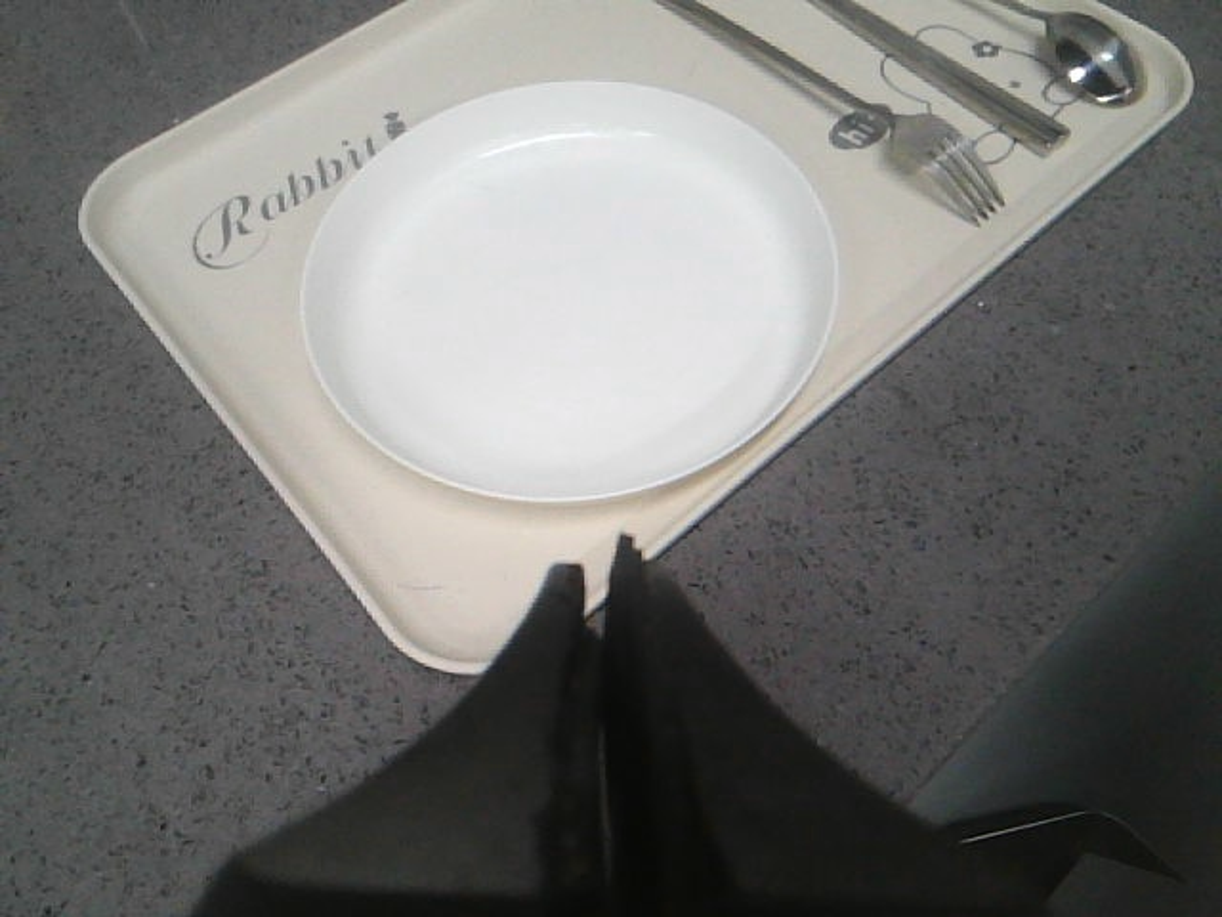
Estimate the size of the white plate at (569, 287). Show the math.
Actual span ≈ 18.2 cm
Edge pixels: (304, 291), (835, 291)
Span in the image = 835 − 304 = 531 px
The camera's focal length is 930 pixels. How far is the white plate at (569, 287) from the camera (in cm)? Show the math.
Depth = focal length × actual span / span in the image = 930 × 18.2 / 531 = 31.9 cm
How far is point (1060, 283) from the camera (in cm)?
33.5
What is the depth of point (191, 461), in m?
0.315
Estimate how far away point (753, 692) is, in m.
0.087
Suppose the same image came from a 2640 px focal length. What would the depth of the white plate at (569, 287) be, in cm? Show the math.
Depth = focal length × actual span / span in the image = 2640 × 18.2 / 531 = 90.5 cm
